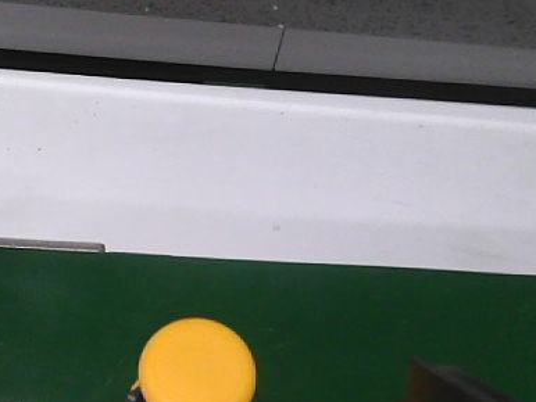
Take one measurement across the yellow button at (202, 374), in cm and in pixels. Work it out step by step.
Real size ≈ 3.8 cm
Opposite edges: (139, 374), (254, 374)
Apparent size = 254 - 139 = 115 px
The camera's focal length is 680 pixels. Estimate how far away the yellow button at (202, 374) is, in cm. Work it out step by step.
Distance from the camera = focal length × real size / apparent size = 680 × 3.8 / 115 = 22.5 cm
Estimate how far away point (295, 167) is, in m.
0.442
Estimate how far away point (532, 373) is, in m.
0.305
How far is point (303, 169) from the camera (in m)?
0.441
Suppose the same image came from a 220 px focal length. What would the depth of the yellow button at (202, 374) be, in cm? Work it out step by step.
Distance from the camera = focal length × real size / apparent size = 220 × 3.8 / 115 = 7.3 cm
